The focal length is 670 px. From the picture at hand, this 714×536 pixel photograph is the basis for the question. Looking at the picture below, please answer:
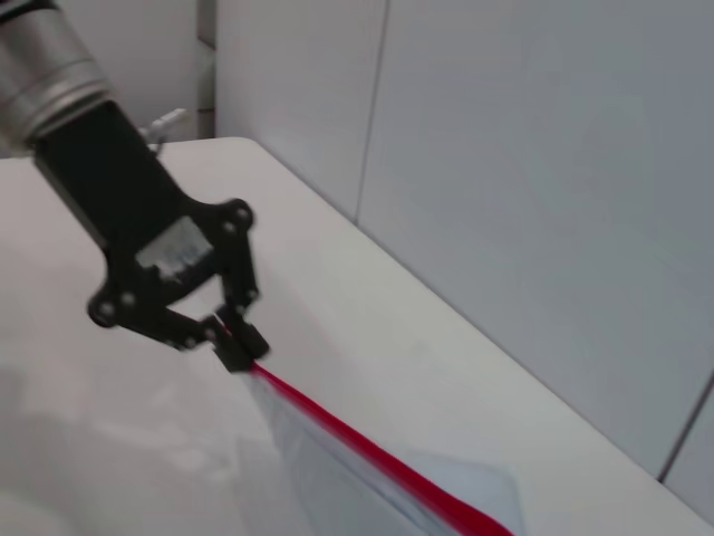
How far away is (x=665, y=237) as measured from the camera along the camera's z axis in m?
0.435

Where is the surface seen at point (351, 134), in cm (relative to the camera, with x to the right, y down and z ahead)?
(-1.3, -13.9, 69.4)

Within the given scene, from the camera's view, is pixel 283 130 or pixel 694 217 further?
pixel 283 130

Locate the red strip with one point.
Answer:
(357, 448)

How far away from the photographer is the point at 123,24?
848mm

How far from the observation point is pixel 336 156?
727 millimetres

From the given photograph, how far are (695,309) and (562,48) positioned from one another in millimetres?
195

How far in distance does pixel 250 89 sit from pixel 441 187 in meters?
0.378

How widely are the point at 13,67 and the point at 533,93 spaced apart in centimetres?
34.2

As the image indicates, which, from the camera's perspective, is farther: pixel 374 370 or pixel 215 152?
pixel 215 152

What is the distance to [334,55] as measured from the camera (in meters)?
0.692

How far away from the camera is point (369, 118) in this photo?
26.16 inches

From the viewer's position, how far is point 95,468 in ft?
1.345

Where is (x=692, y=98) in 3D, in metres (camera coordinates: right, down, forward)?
(0.194, -0.101, 0.404)

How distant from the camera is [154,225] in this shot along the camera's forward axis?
0.318 metres

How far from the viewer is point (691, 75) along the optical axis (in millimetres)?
402

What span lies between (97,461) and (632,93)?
1.326ft

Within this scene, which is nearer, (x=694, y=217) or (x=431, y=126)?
(x=694, y=217)
